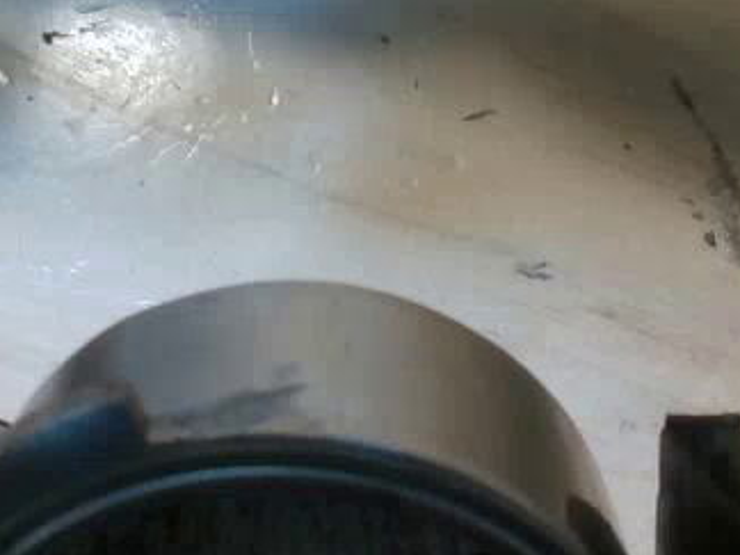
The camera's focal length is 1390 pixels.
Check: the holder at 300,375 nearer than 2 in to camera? no
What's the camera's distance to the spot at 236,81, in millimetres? 250 mm
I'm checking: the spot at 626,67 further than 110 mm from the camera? yes
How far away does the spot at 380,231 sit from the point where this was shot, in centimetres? 25.7 cm
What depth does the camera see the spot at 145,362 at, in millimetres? 106 mm
